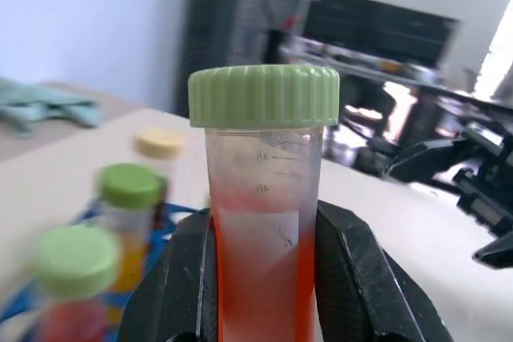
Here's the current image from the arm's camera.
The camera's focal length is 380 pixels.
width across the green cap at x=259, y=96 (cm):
1.2
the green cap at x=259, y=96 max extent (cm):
3.2
